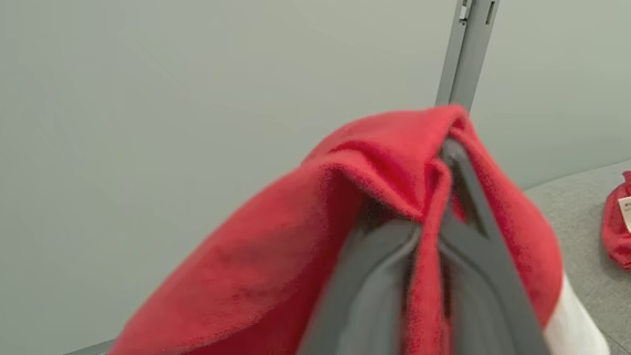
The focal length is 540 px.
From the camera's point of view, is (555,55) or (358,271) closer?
(358,271)

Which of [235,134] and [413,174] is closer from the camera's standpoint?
[413,174]

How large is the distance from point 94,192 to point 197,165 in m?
0.105

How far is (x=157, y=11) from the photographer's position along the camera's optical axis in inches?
20.80

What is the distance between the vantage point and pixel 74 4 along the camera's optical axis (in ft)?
1.619

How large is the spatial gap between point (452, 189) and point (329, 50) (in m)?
0.574

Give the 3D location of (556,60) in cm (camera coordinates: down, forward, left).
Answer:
(-20.1, 86.9, -41.5)

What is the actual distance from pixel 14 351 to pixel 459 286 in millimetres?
678

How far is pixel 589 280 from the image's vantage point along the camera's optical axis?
45.5cm

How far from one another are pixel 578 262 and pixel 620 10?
25.69 inches

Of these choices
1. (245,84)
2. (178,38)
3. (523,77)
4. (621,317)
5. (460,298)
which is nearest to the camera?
(460,298)

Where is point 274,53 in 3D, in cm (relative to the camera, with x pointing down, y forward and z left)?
(-13.9, 61.0, 4.4)

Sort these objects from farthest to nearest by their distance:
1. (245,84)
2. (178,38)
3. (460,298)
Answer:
1. (245,84)
2. (178,38)
3. (460,298)

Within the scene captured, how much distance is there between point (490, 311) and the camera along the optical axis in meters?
0.073

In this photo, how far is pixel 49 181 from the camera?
1.853 ft

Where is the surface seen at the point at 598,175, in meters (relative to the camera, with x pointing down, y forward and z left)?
(0.000, 0.626, -0.350)

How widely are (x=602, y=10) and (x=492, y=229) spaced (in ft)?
3.158

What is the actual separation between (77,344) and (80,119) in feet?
0.923

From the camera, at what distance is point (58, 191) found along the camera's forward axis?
575 mm

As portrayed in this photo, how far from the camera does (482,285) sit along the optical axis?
76 mm

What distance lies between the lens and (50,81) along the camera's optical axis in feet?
1.697

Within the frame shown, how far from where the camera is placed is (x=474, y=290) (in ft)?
0.249

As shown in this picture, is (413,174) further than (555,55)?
No
